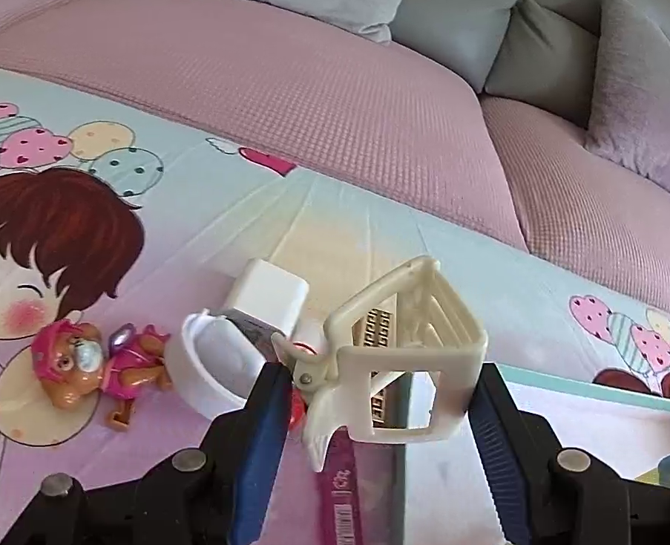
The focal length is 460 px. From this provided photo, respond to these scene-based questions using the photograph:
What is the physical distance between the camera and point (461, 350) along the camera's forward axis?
3.94 inches

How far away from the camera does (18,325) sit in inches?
8.41

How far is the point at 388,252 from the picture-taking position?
35.2 cm

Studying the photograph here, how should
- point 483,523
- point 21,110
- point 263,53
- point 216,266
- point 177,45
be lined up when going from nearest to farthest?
point 483,523
point 216,266
point 21,110
point 177,45
point 263,53

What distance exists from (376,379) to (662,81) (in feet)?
3.24

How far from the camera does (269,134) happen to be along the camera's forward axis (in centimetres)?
43.8

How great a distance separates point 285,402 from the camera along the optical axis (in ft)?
0.36

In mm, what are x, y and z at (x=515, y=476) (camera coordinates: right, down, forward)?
(33, 39, 75)

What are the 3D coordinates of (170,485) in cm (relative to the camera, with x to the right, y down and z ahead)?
(-3.0, 3.8, 7.1)

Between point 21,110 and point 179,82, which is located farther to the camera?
point 179,82

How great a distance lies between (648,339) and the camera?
385 mm

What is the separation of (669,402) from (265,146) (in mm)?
433

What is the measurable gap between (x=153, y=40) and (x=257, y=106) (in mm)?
196

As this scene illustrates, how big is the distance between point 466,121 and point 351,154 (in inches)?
11.16

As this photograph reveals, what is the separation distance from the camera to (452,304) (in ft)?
0.35

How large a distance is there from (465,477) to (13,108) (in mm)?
462

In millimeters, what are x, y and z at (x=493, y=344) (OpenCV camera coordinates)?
(116, 54, 320)

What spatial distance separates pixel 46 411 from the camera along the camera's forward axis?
0.632ft

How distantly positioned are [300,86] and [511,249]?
0.31 metres

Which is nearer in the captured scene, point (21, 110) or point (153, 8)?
point (21, 110)

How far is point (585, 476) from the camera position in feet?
0.22

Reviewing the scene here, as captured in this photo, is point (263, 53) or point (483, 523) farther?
point (263, 53)

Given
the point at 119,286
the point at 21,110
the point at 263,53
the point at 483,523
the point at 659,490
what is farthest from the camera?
the point at 263,53
